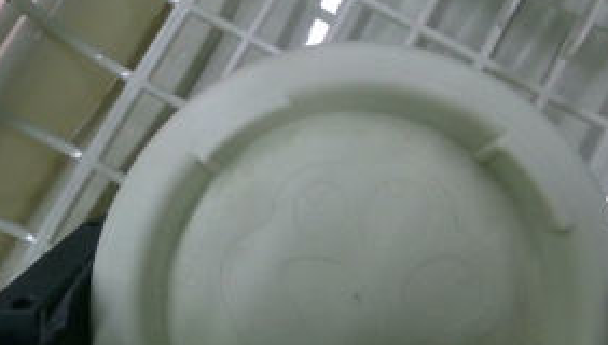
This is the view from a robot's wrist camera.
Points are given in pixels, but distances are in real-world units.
From the spot at pixel (365, 257) to the spot at pixel (197, 324) it is three centimetres.
From the spot at pixel (7, 106) to the spot at pixel (192, 126) it is ten centimetres.
From the spot at pixel (268, 274) to the spot at pixel (550, 274) it is four centimetres.
